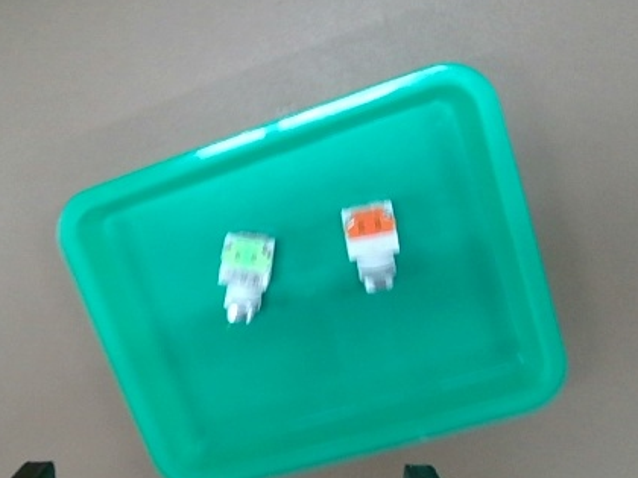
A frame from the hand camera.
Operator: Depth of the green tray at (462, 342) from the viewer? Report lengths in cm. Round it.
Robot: 47 cm
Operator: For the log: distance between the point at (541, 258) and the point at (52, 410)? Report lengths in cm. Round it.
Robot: 42 cm
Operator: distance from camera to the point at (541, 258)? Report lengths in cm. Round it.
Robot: 43 cm
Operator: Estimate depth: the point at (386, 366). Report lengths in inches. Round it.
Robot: 19 in
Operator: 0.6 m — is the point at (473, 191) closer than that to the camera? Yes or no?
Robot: Yes
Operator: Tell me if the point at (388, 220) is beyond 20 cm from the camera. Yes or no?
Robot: Yes
